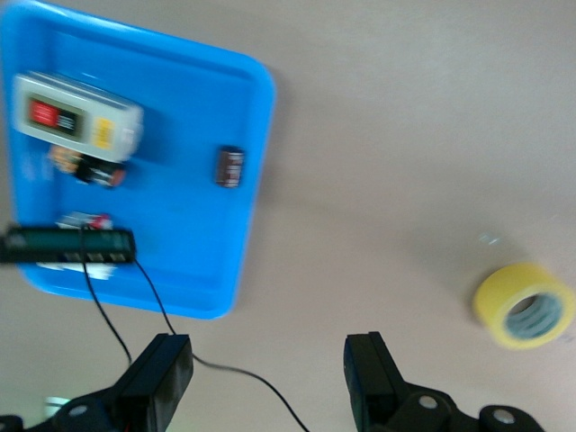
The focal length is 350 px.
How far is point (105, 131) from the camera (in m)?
0.34
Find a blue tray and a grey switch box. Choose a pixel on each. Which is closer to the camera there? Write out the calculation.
Blue tray: at (243, 229), depth: about 41.7 cm
Grey switch box: at (76, 121), depth: about 33.5 cm
Comparison: 33.5 < 41.7
Answer: grey switch box
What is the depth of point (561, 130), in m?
0.40
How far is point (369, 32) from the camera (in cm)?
35.4
